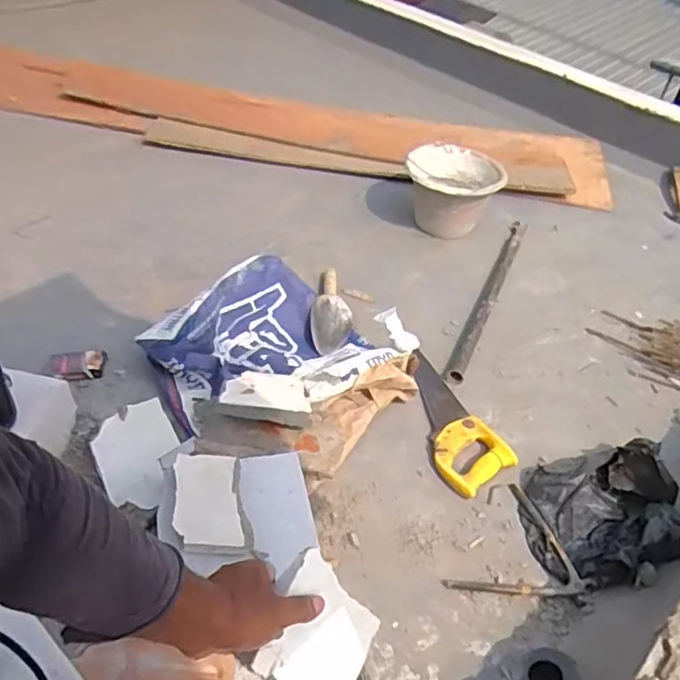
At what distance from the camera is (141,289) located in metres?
1.329

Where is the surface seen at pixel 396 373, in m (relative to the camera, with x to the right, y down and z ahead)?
(0.102, 0.062, 1.110)

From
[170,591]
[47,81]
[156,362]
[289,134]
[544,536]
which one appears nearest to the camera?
[170,591]

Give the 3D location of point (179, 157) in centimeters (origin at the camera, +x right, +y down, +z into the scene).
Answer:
(-45.4, -51.4, 179.8)

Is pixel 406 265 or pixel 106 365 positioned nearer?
pixel 106 365

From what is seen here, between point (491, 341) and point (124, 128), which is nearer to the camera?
point (491, 341)

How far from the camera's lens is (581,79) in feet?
7.041

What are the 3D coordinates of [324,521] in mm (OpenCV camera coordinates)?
(-24, 288, 967)

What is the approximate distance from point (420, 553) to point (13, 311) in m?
0.957

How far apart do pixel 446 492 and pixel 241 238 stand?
2.782 ft

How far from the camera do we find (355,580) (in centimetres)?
90.2

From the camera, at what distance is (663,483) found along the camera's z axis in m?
1.009

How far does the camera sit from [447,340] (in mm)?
1309

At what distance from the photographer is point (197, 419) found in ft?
3.511

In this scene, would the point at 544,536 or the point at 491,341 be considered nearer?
the point at 544,536

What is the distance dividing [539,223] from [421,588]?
3.693 ft

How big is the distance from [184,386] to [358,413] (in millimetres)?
324

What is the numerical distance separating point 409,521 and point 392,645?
8.12 inches

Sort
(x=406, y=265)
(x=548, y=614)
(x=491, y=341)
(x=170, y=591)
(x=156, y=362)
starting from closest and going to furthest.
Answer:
1. (x=170, y=591)
2. (x=548, y=614)
3. (x=156, y=362)
4. (x=491, y=341)
5. (x=406, y=265)

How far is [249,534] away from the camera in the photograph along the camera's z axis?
0.778 meters

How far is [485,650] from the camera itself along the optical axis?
2.712 ft

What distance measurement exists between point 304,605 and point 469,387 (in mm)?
716

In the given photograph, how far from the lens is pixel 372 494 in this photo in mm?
1021
